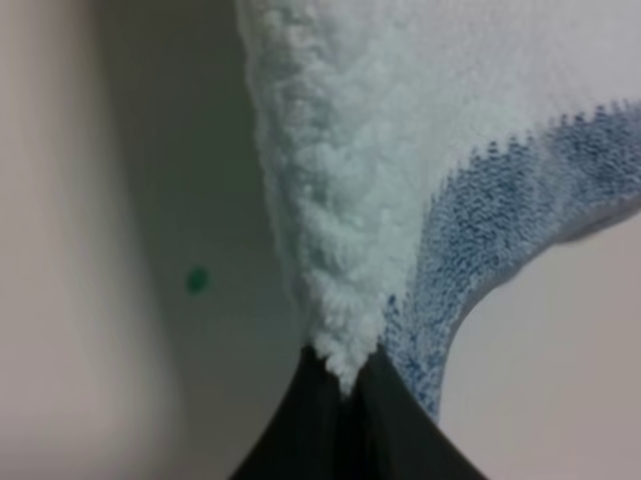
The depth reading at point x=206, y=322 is 20.2 centimetres.
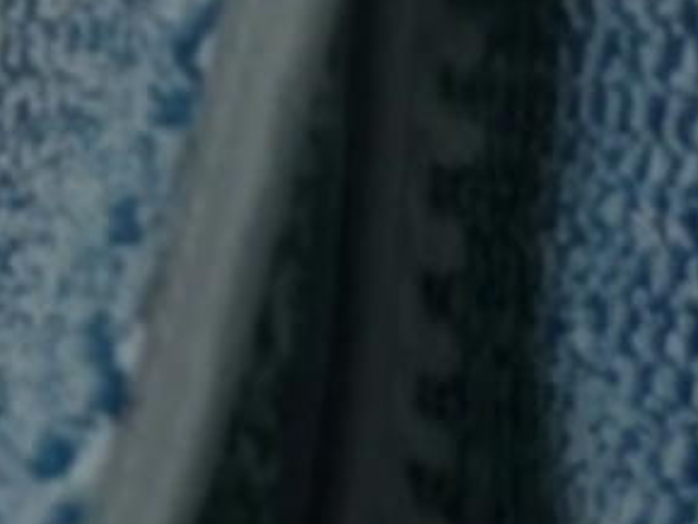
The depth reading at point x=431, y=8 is 11.5 centimetres.
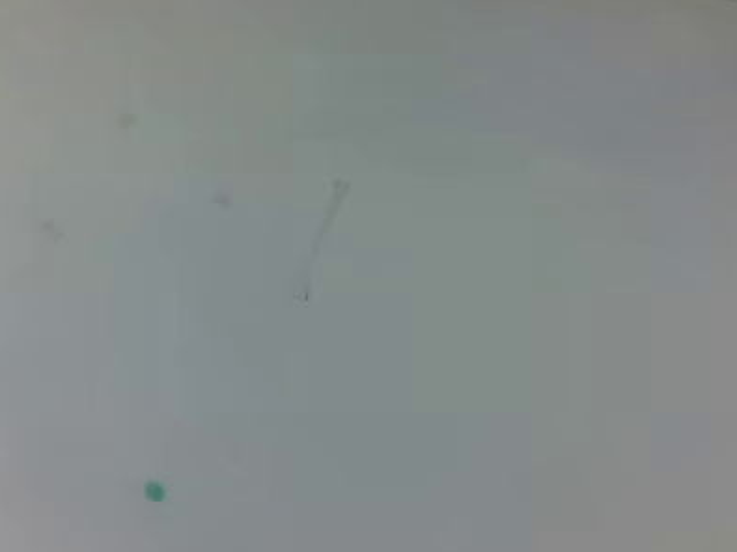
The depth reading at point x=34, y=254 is 45.6 centimetres.
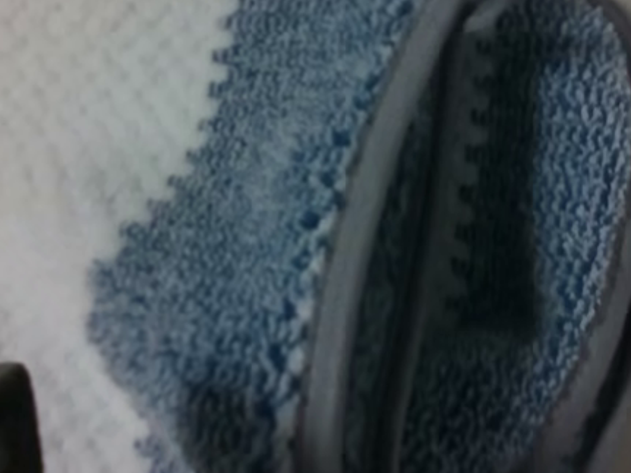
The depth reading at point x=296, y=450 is 13.5 centimetres.
